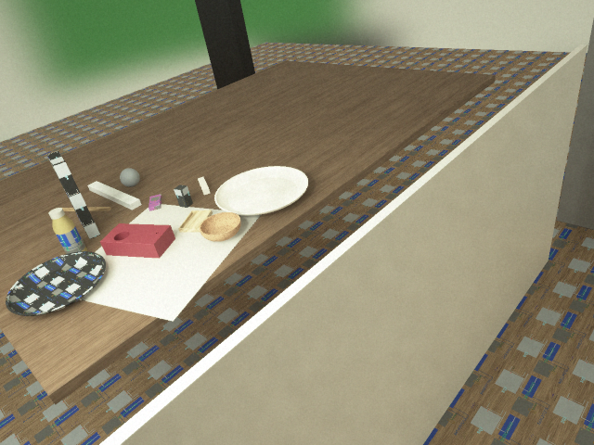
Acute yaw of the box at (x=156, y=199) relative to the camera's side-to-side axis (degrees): 78
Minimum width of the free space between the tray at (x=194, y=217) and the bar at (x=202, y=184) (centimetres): 9.9
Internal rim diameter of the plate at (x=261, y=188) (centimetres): 24.0
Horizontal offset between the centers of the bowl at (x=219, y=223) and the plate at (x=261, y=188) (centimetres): 18.1
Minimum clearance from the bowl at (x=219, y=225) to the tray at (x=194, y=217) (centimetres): 2.0
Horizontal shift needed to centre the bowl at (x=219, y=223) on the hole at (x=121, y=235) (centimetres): 23.2
